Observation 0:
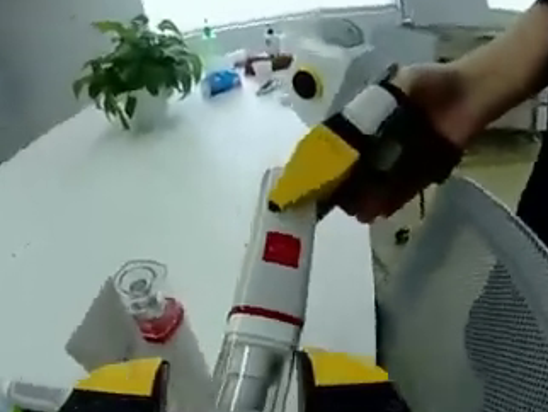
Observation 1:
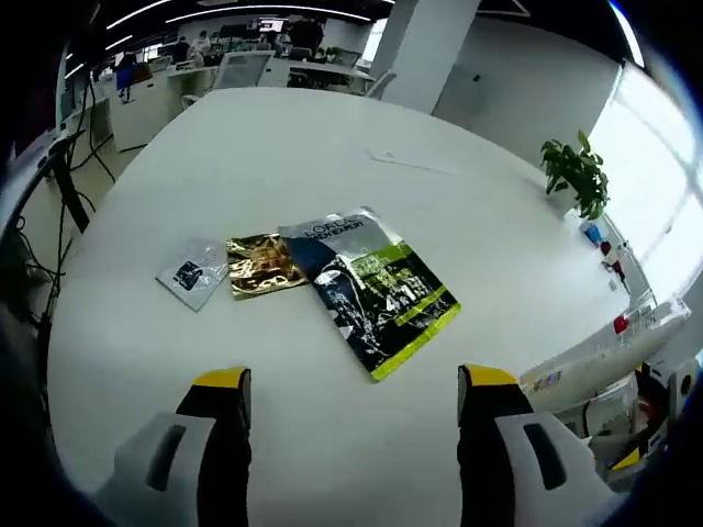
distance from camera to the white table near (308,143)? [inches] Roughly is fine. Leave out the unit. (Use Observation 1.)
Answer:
14
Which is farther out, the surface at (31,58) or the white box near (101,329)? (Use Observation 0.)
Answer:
surface at (31,58)
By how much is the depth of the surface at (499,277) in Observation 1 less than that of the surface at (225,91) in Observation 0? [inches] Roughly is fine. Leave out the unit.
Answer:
40
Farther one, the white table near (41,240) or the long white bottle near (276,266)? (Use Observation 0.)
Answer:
white table
